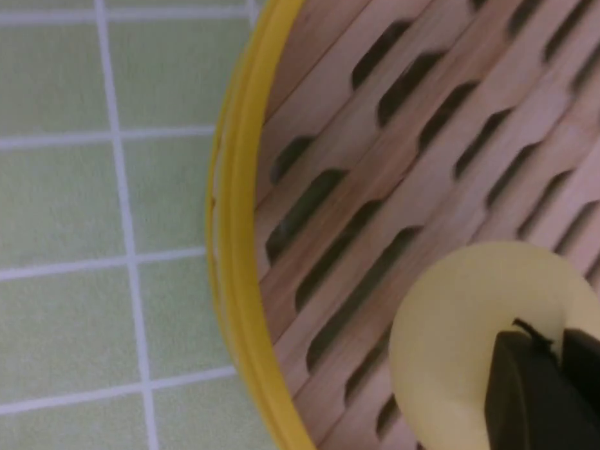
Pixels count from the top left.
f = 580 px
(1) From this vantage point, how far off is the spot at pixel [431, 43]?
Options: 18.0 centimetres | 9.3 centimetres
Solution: 18.0 centimetres
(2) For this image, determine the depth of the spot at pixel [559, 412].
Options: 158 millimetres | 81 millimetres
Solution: 81 millimetres
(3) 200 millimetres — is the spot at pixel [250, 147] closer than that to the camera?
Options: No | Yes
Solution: Yes
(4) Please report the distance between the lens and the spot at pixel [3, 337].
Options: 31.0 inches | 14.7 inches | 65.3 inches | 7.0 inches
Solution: 7.0 inches
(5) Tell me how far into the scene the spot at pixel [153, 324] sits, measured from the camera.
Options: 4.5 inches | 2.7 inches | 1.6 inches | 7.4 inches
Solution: 7.4 inches
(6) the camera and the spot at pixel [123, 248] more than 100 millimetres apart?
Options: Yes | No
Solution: Yes
